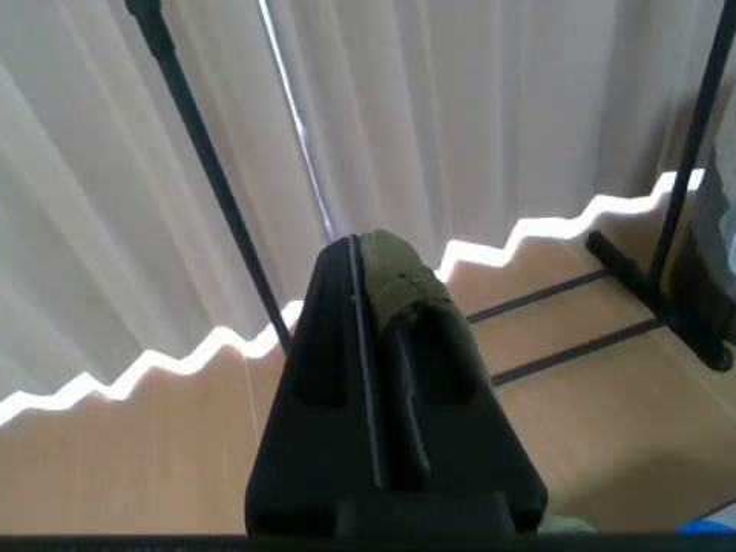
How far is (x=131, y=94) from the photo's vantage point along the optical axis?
74.9 cm

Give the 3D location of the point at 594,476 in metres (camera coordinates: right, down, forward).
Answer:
(0.368, 0.329, 0.860)

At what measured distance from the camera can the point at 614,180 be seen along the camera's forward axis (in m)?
1.195

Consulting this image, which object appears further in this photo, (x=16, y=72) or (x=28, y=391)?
(x=28, y=391)

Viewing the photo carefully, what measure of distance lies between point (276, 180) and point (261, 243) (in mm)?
160

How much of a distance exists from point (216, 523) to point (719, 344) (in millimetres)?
964

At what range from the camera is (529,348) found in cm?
105.1

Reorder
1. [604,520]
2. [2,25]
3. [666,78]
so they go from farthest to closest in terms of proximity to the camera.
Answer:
1. [666,78]
2. [604,520]
3. [2,25]

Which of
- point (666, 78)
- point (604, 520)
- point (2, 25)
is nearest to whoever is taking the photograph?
point (2, 25)

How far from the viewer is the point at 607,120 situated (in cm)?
107.6

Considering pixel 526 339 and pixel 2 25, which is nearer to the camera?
pixel 2 25

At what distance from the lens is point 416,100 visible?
918 mm

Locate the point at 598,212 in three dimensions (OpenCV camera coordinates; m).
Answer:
(0.539, -0.152, 1.240)

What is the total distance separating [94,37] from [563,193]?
977 millimetres

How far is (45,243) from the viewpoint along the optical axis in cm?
90.3

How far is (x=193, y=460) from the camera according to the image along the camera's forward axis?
100.1cm

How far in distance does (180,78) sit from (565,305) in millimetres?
889

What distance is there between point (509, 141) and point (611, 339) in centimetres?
43.7

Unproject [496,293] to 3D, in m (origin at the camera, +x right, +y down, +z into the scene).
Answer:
(0.280, 0.039, 1.162)

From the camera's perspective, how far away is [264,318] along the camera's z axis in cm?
115.4

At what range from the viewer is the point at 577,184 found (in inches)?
45.98

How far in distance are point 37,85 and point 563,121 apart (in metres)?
0.950

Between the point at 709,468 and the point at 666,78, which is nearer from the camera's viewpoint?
the point at 709,468
